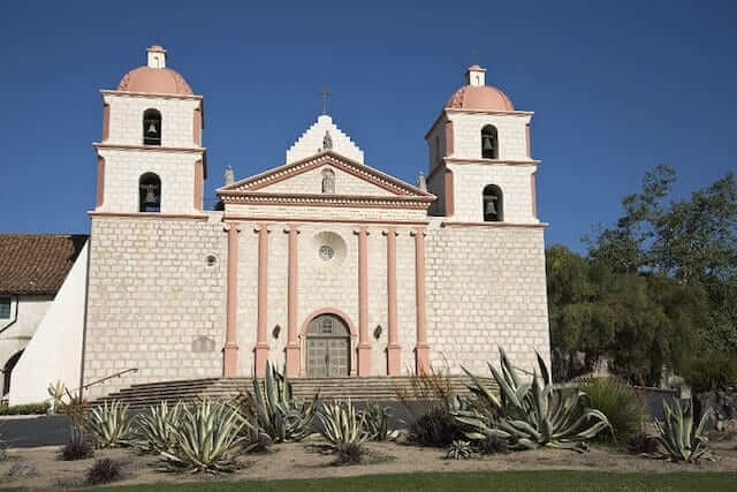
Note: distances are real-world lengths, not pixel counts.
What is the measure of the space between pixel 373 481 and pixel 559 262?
2575cm

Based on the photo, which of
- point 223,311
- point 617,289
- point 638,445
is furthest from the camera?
point 617,289

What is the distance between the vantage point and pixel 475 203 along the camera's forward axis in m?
31.3

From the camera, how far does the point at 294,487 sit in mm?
10664

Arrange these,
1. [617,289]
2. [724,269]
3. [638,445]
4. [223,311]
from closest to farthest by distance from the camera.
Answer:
[638,445]
[223,311]
[617,289]
[724,269]

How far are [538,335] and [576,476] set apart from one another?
62.9 ft

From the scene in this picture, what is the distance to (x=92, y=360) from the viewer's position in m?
27.4

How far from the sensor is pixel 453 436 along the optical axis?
45.8 ft

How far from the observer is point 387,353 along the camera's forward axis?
29.3m

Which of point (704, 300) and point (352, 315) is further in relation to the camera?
point (704, 300)

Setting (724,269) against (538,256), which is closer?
(538,256)

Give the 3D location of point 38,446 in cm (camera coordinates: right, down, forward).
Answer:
(-661, 402, 1647)

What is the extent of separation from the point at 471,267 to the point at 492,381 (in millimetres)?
5068

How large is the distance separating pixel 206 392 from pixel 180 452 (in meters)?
13.2

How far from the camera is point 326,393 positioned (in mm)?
25594

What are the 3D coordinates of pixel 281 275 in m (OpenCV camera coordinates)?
(-3.11, 1.07, 29.42)

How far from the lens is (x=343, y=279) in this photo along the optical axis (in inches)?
1174

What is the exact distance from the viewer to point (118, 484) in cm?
1145

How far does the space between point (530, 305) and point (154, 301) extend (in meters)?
13.4

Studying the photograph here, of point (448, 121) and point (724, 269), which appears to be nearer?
point (448, 121)

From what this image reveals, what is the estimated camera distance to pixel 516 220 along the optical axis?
31172mm

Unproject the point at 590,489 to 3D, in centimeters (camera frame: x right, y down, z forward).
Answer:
(275, 301, 1018)

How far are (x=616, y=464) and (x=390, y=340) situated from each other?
17329 mm
